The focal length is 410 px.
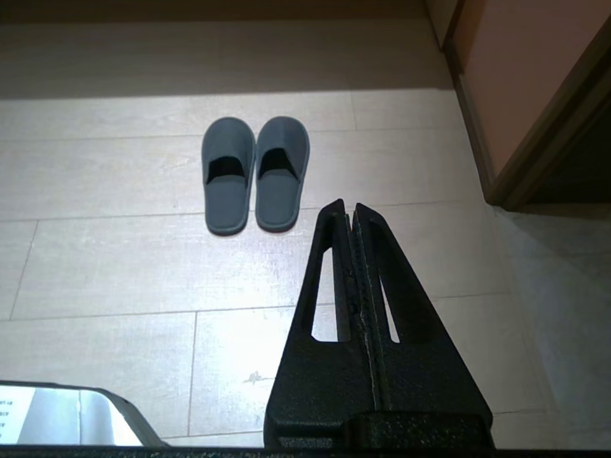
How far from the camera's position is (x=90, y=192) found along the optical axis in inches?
32.63

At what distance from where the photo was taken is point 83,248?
0.77 meters

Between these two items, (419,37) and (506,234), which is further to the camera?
(419,37)

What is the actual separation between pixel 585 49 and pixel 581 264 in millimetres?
410

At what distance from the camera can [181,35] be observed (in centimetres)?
104.4

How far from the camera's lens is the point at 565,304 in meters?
0.72

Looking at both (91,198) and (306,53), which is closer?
(91,198)

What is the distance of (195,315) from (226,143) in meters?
0.34

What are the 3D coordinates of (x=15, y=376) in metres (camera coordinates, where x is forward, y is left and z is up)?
(0.659, 0.462, -0.236)

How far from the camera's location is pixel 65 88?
95.8cm

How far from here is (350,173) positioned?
0.85m

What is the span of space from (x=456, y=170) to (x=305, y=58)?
46.3cm

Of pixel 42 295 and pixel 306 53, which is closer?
pixel 42 295

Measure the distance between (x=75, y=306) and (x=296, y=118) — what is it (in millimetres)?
575

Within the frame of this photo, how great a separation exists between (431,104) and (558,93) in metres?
0.39

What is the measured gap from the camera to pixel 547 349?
2.239 ft

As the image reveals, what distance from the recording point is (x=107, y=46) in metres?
1.02

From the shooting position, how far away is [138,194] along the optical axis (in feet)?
2.71

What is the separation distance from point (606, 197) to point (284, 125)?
26.57 inches

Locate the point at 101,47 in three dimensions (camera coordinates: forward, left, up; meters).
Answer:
(1.022, 0.504, 0.450)

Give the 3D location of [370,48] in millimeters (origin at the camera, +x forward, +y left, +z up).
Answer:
(1033, -165, 457)
